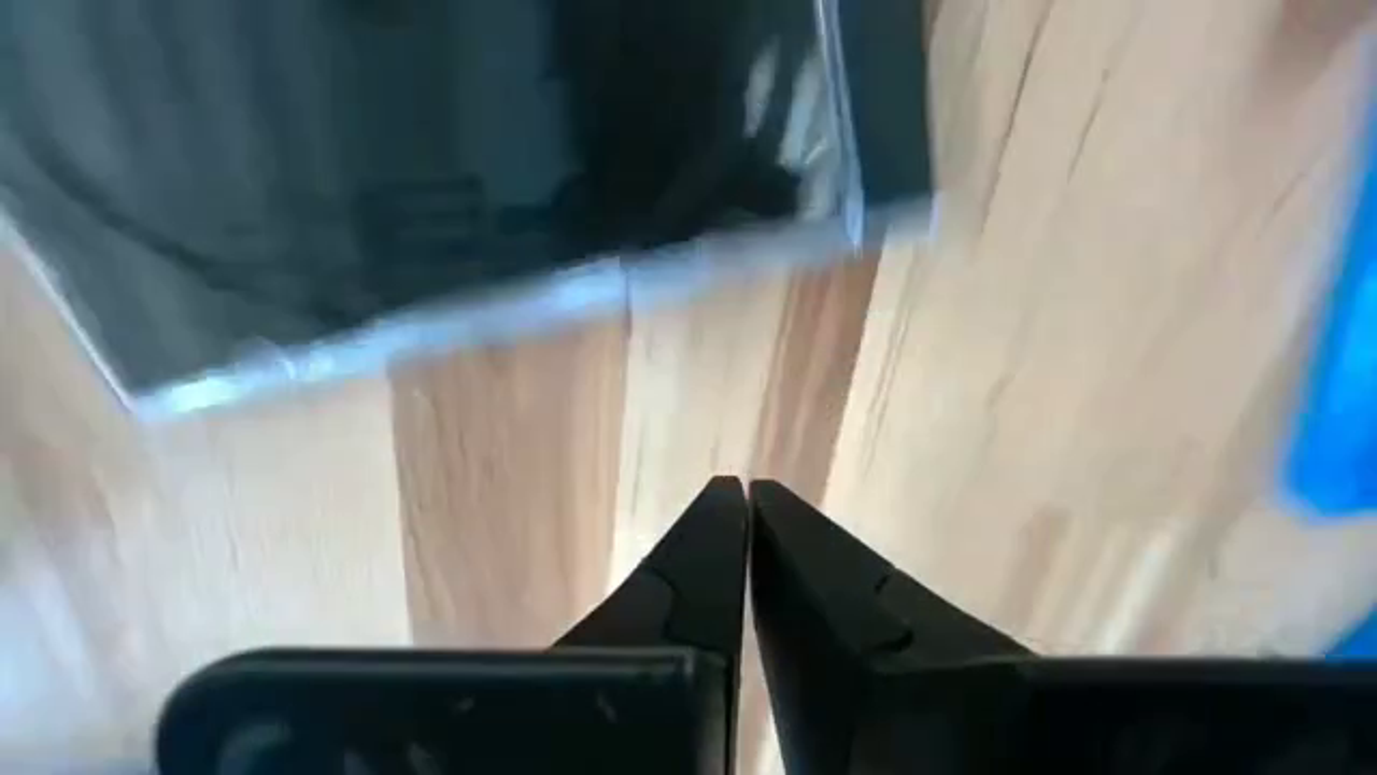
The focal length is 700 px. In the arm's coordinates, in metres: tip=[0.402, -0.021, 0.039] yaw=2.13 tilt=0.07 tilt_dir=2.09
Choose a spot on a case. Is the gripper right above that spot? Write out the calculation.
Case: pixel (476, 149)
Going straight down, the gripper lands at: (736, 444)
Error right in the image ≈ -0.042 m
Error up in the image ≈ 0.055 m
Image right, in the arm's axes = (cos(yaw), sin(yaw)) = (cos(2.13), sin(2.13)) = (-0.531, 0.848)
Image up, in the arm's axes = (-sin(yaw), cos(yaw)) = (-0.848, -0.531)
Move = error right * image right + error up * image up = -0.042 * (-0.531, 0.848) + 0.055 * (-0.848, -0.531) = (-0.024, -0.065) m
Goal = tip + move = (0.402, -0.021) + (-0.024, -0.065) = (0.378, -0.086) m
Length of the move = sqrt((-0.024)^2 + (-0.065)^2) = 0.069 m
Lined up (within 0.02 m)? 0.069 >= 0.02, so no
